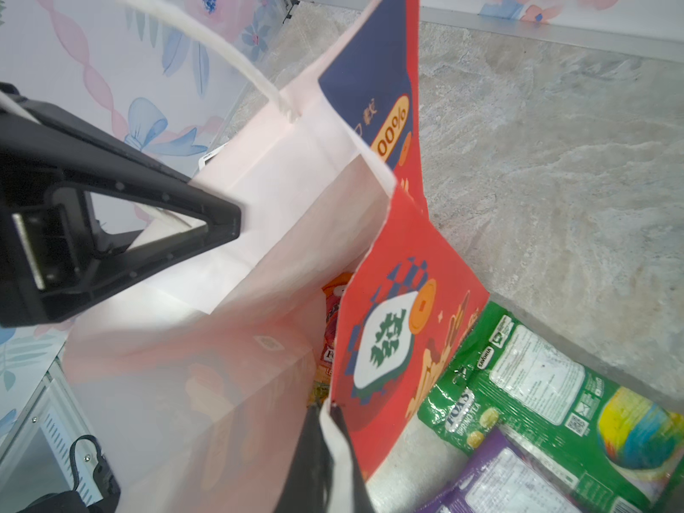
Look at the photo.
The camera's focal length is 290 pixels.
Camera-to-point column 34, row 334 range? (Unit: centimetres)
45.1
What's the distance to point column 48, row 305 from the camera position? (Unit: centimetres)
9.7
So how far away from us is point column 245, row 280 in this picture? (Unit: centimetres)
15.6
